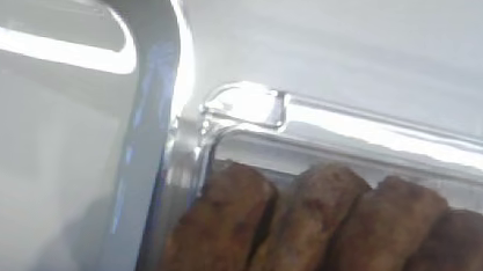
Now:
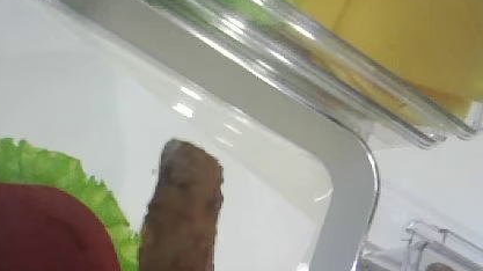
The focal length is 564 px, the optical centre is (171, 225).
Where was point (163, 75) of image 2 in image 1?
out of view
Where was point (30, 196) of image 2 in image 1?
out of view
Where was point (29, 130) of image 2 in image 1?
out of view
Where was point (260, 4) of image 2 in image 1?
out of view
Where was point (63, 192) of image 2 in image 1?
out of view
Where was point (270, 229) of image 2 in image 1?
[24, 148]
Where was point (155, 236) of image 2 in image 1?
moved
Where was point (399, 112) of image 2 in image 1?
out of view
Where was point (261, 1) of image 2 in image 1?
out of view
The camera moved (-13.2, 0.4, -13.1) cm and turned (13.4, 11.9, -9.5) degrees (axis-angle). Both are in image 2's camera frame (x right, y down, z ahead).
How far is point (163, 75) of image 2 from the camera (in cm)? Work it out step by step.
In image 1: out of view, so can't triangulate
Depth ≈ 27.7 cm
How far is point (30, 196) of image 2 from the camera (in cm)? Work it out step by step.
In image 1: out of view, so can't triangulate
Depth ≈ 21.7 cm
